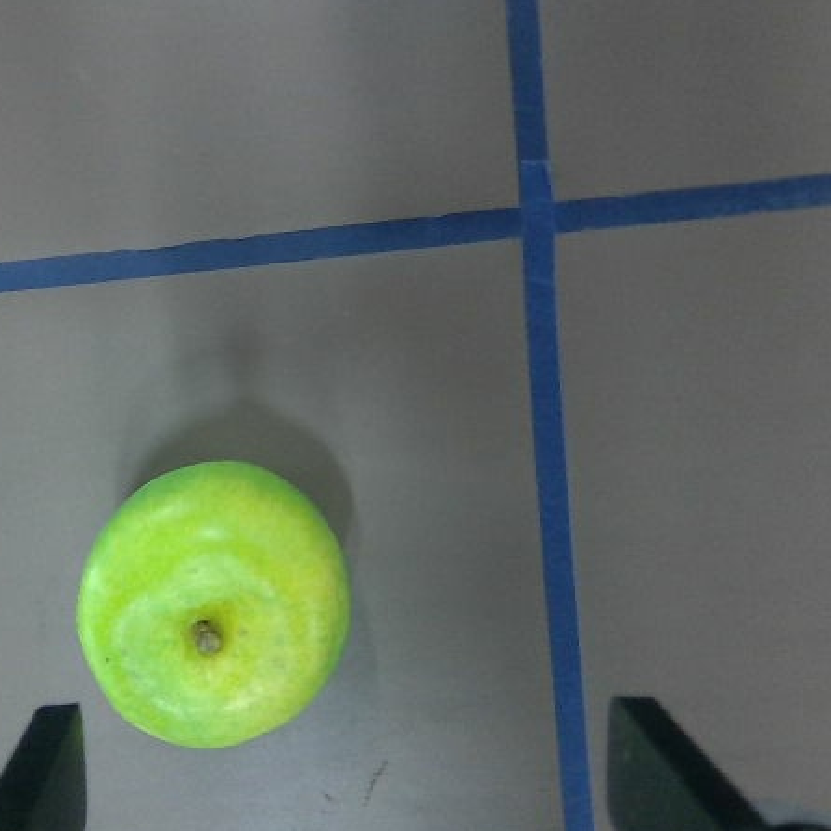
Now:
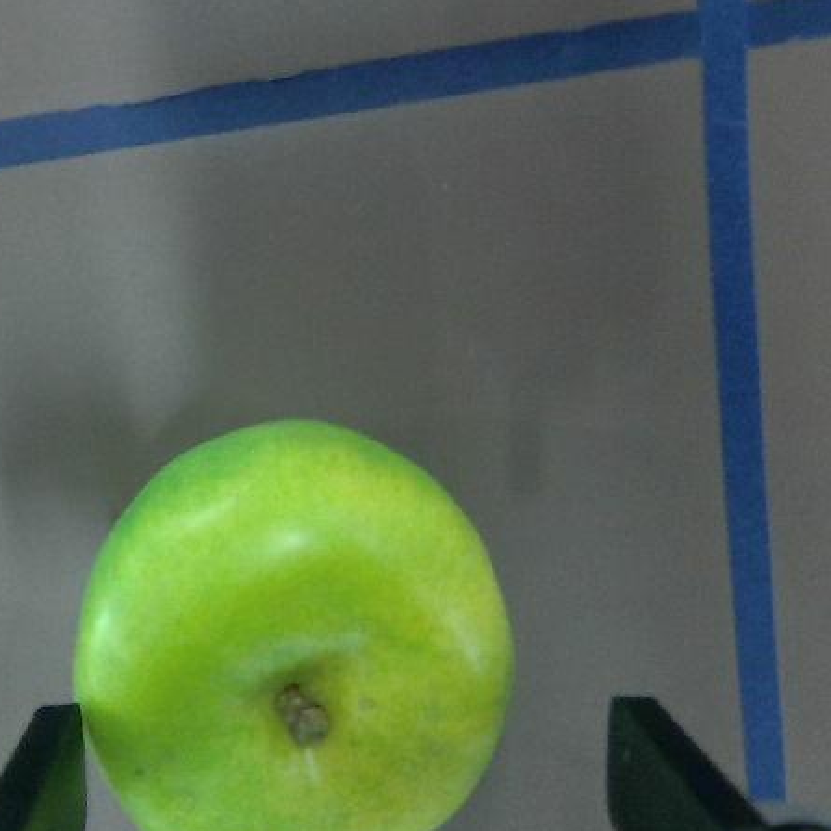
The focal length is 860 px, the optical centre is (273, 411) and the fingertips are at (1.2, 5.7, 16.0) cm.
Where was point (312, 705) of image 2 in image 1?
[211, 631]
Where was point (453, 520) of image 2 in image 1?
[306, 529]
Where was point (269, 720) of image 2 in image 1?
[186, 638]
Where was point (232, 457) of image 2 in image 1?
[180, 480]
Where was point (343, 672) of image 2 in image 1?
[230, 613]
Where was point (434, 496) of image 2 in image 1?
[298, 514]
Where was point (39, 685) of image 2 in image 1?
[62, 623]
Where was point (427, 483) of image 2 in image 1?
[298, 505]
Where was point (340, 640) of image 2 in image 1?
[228, 594]
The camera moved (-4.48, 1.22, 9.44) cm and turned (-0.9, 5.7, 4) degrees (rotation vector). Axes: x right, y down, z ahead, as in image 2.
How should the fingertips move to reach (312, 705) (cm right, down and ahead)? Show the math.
Match in image 1: (211, 631)
Lens distortion: small
Corrected for the turn = (211, 631) rotated by (0.9, -5.7, -4) degrees = (140, 626)
Parallax in x = 140 - 312 = -172 px
Pixels from centre = 140 - 273 = -133 px
Depth = (focal length * move right - pixels from centre * move ahead) / parallax = (860 * (-4.48) - (-133) * 9.44) / (-172) = (-3852.8 - (-1255.52)) / (-172) = -2597.28 / (-172) = 15.1 cm
Right of the camera = (x - centre x) * depth / focal length = (312 - 273) * 15.1 / 860 = 0.7 cm
Down from the camera = (y - centre y) * depth / focal length = (705 - 411) * 15.1 / 860 = 5.2 cm
From the fingertips = (right, down, depth) - fingertips = (0.7, 5.2, 15.1) - (1.2, 5.7, 16.0) = (-0.5, -0.5, -0.9) cm
Would closing now pinch that exact spot? yes
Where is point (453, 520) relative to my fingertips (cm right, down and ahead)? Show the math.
Match in image 1: (306, 529)
Lens distortion: small
Corrected for the turn = (306, 529) rotated by (0.9, -5.7, -4) degrees = (228, 516)
Parallax in x = 228 - 453 = -225 px
Pixels from centre = 228 - 273 = -45 px
Depth = (focal length * move right - pixels from centre * move ahead) / parallax = (860 * (-4.48) - (-45) * 9.44) / (-225) = (-3852.8 - (-424.8)) / (-225) = -3428 / (-225) = 15.2 cm
Right of the camera = (x - centre x) * depth / focal length = (453 - 273) * 15.2 / 860 = 3.2 cm
Down from the camera = (y - centre y) * depth / focal length = (520 - 411) * 15.2 / 860 = 1.9 cm
From the fingertips = (right, down, depth) - fingertips = (3.2, 1.9, 15.2) - (1.2, 5.7, 16.0) = (2.0, -3.8, -0.8) cm
Would closing now pinch that exact spot? no
